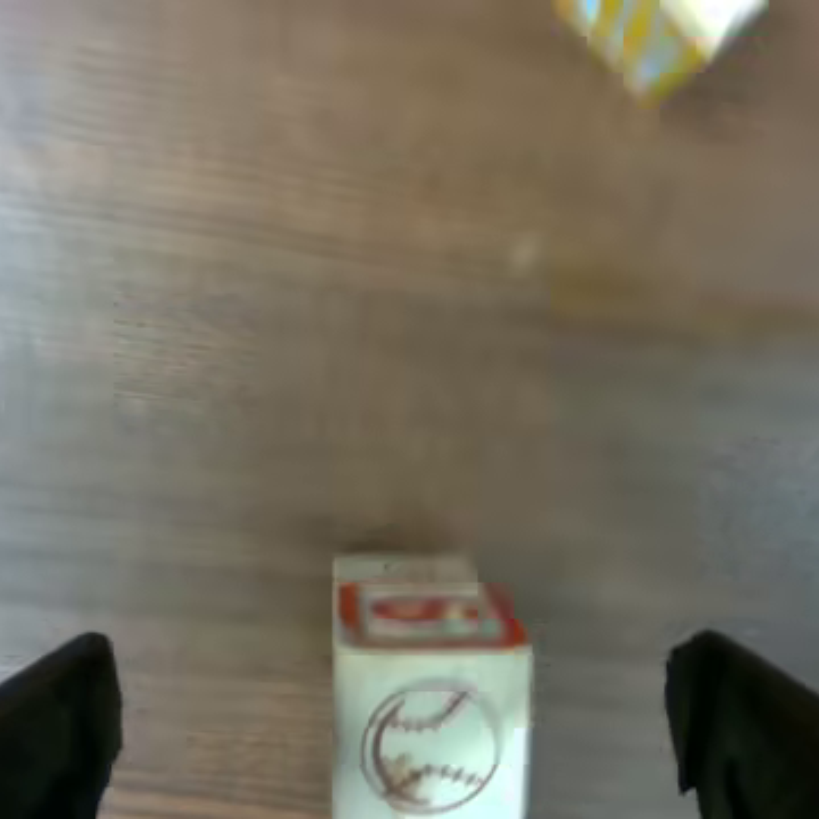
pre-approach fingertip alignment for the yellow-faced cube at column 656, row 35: Right by 48 mm; up by 75 mm.
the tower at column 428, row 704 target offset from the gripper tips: Right by 4 mm; down by 12 mm; forward by 6 mm.
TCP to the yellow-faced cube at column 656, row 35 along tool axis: 86 mm.
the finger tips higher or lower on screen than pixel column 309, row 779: Higher.
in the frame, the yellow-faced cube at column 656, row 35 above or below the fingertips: Above.
